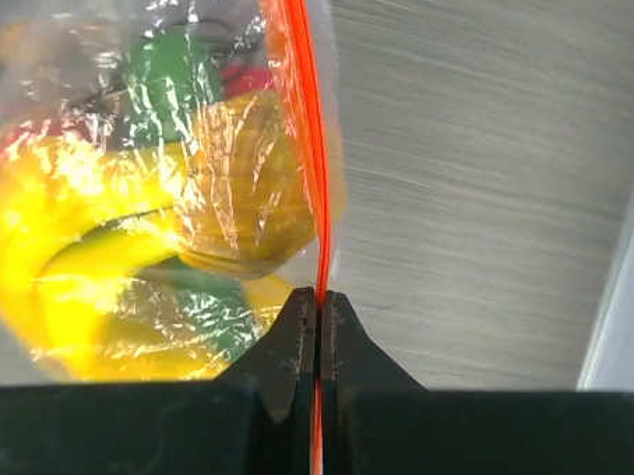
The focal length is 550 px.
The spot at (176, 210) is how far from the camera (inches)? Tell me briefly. The camera is separated from the spot at (176, 210) by 7.5 inches.
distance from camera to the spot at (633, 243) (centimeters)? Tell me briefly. The distance between the lens and the spot at (633, 243) is 46.0 centimeters.
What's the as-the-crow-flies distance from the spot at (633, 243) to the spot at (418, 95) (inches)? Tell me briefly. The spot at (633, 243) and the spot at (418, 95) are 9.1 inches apart.
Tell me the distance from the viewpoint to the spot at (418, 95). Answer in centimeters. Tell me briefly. The depth of the spot at (418, 95) is 41.3 centimeters.
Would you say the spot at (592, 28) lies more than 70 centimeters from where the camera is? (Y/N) N.
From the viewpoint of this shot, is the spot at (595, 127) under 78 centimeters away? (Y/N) Y.
